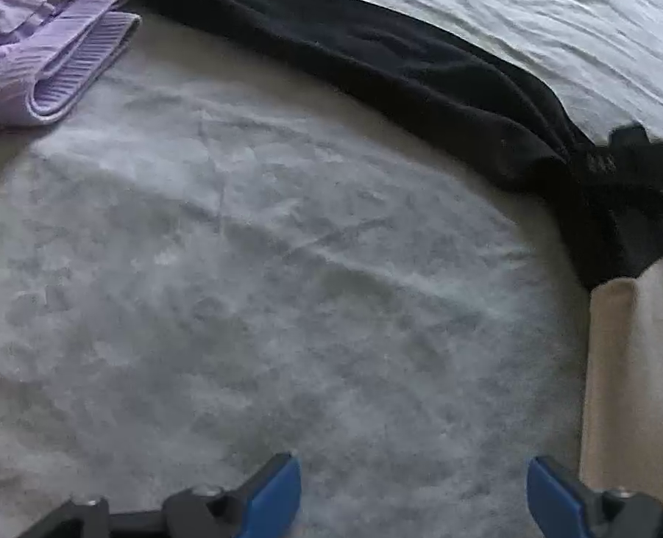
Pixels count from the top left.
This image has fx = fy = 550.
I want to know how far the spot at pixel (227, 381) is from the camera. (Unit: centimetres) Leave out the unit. 16.8
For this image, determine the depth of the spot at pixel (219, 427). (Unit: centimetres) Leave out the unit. 15.9
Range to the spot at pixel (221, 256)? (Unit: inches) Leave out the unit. 7.6
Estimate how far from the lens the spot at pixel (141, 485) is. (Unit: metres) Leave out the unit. 0.143
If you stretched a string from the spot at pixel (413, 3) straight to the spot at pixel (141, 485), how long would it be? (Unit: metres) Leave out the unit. 0.331
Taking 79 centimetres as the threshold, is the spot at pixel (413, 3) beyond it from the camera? no
